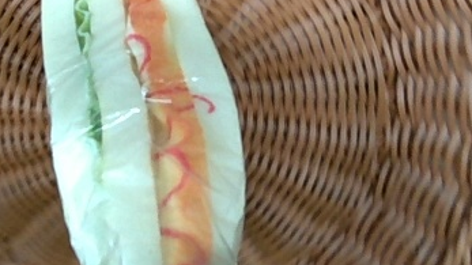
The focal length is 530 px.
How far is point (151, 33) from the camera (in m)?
0.166
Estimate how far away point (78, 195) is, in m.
0.133
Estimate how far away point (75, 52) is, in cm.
16.3
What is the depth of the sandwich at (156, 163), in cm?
14.1
